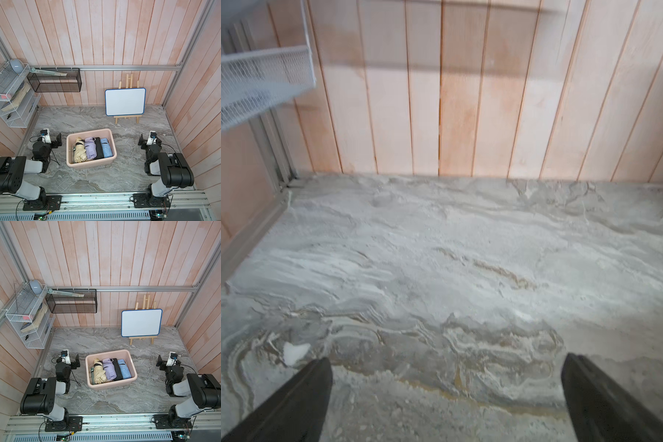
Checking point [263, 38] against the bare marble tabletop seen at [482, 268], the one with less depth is the bare marble tabletop seen at [482, 268].
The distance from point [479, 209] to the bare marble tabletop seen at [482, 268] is 109 mm.
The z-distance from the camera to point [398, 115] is 424 mm.
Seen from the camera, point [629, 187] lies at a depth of 427 mm.
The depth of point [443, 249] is 298 mm.
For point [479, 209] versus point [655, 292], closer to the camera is point [655, 292].
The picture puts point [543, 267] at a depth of 279 mm.
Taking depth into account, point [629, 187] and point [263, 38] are 610 mm apart.
